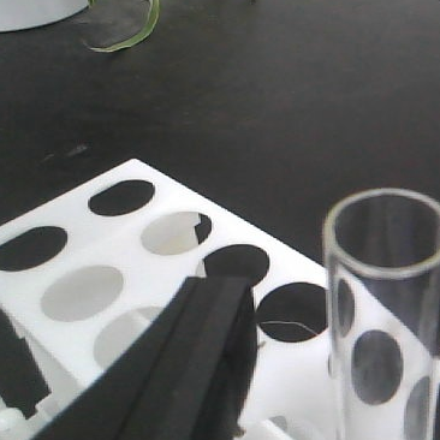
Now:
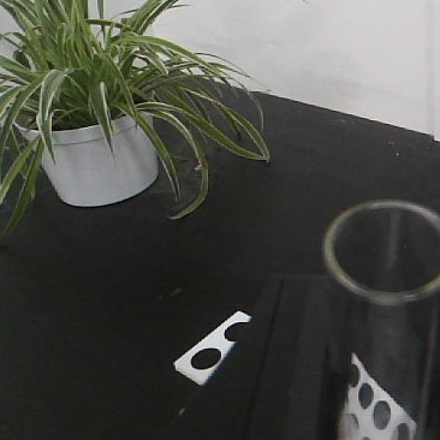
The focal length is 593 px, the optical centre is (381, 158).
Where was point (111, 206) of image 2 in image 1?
[16, 33]
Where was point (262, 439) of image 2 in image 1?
on the gripper
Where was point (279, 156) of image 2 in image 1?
out of view
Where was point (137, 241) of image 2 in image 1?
[38, 77]
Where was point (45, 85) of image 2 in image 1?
out of view
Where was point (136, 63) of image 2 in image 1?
out of view
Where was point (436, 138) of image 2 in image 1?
out of view
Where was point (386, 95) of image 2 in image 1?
out of view
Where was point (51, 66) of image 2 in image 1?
out of view
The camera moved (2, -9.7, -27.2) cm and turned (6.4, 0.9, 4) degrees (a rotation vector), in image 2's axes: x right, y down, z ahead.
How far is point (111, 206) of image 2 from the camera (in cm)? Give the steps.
Match in image 1: (16, 33)
Lens distortion: too large to triangulate
Depth ≈ 84.2 cm
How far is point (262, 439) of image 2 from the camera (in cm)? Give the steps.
Match in image 1: it moves with the camera, so can't triangulate
Depth ≈ 7.3 cm
